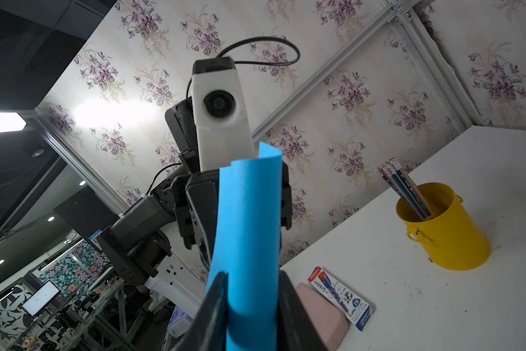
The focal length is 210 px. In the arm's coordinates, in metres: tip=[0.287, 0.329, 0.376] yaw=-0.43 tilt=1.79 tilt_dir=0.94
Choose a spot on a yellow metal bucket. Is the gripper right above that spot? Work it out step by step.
Yellow metal bucket: pixel (442, 232)
Going straight down, the gripper lands at: (248, 281)
Offset right in the image: about 0.182 m
Offset up in the image: about 0.242 m
Image right, in the arm's axes = (cos(yaw), sin(yaw)) = (cos(-0.43), sin(-0.43)) = (0.909, -0.417)
Image up, in the arm's axes = (-sin(yaw), cos(yaw)) = (0.417, 0.909)
Move = offset right * image right + offset up * image up = 0.182 * (0.909, -0.417) + 0.242 * (0.417, 0.909) = (0.266, 0.144) m
New position = tip + move = (0.287, 0.329) + (0.266, 0.144) = (0.553, 0.473) m
Length of the move = sqrt(0.266^2 + 0.144^2) = 0.302 m
Lined up (within 0.02 m)? 0.302 >= 0.02, so no
